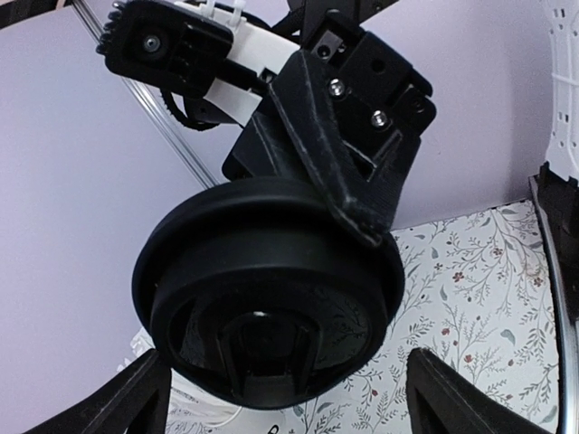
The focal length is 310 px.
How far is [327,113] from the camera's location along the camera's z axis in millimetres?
91

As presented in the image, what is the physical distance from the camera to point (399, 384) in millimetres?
343

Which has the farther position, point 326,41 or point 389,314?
point 326,41

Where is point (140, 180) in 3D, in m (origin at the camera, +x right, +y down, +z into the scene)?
(-0.360, -0.080, 0.700)

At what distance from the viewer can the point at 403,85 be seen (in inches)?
4.95

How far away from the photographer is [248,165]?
11.6 cm

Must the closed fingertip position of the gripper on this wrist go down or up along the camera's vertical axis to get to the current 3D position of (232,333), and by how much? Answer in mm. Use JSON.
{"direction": "up", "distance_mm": 21}

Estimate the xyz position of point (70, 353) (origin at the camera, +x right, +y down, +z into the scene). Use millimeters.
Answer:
(-444, 290, 480)

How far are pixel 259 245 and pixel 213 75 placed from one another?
8.8cm

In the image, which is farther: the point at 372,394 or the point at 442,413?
the point at 372,394

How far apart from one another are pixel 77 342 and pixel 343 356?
0.650 metres

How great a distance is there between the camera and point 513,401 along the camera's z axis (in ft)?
0.756

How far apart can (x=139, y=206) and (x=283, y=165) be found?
2.242 feet

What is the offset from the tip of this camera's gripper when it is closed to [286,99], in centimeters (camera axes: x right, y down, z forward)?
(-0.1, -9.2, 1.0)

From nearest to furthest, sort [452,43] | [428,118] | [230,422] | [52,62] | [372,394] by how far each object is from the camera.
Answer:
[428,118], [230,422], [372,394], [452,43], [52,62]

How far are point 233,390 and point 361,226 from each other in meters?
0.066

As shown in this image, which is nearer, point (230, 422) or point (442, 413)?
point (442, 413)

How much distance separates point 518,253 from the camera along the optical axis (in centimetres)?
37.3

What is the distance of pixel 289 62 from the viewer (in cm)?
11.2

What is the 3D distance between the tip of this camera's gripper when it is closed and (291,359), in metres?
0.012

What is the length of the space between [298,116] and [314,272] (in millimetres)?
53

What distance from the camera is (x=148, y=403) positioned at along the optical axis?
78 mm

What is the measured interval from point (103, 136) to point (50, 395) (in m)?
0.598

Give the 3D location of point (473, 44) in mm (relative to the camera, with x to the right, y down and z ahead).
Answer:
(298, -268, 381)

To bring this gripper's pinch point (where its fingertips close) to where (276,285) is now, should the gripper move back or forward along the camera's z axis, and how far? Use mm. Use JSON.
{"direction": "back", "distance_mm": 27}

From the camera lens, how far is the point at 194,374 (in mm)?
85

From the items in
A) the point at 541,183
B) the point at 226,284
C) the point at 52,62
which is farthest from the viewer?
the point at 52,62
